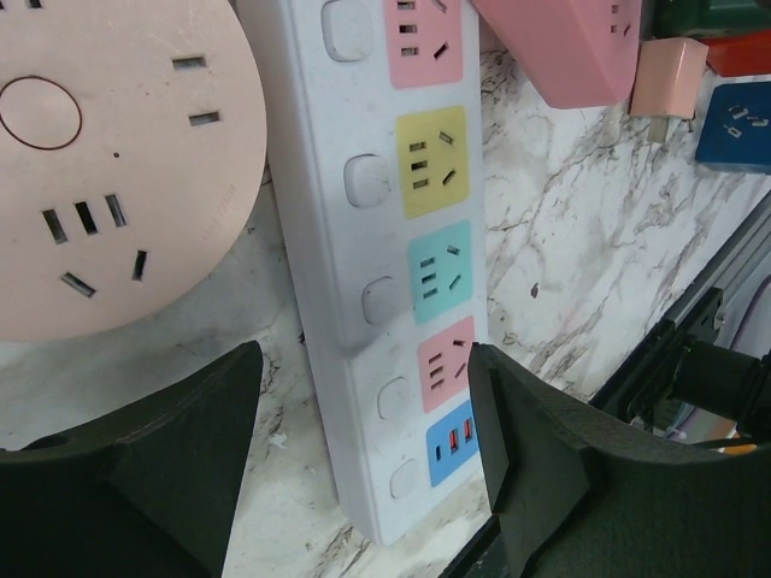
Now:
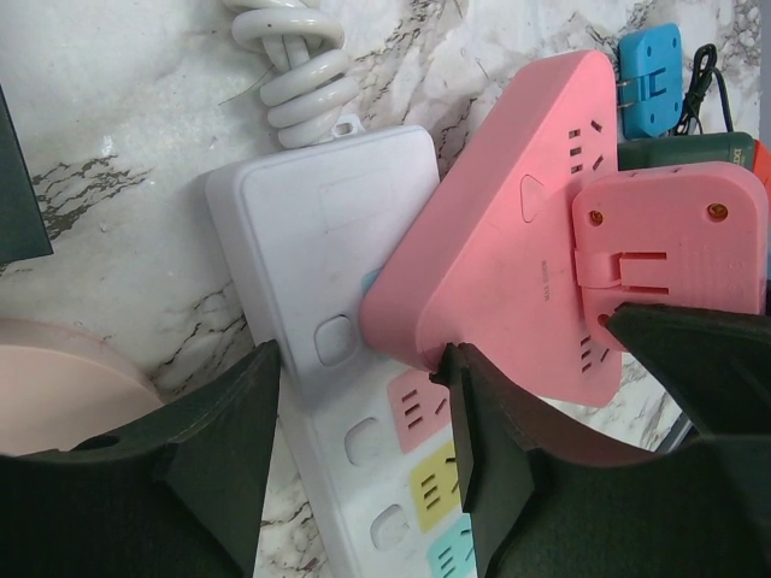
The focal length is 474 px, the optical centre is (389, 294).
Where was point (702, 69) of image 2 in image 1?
out of view
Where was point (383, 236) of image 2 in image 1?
out of view
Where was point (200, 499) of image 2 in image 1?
on the gripper
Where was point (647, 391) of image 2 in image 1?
[668, 243]
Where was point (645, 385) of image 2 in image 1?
[666, 235]
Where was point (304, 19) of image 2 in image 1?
out of view
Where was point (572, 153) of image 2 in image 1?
out of view
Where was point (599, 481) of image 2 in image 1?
on the gripper
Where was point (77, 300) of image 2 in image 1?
out of view
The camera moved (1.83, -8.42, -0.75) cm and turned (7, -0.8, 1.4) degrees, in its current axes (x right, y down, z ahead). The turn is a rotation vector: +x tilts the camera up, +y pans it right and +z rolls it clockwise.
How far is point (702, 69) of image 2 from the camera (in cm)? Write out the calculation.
In image 1: out of view, so can't triangulate
Depth by eye ~ 32.2 cm
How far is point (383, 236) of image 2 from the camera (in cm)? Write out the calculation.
In image 1: out of view, so can't triangulate
Depth by eye ~ 16.0 cm
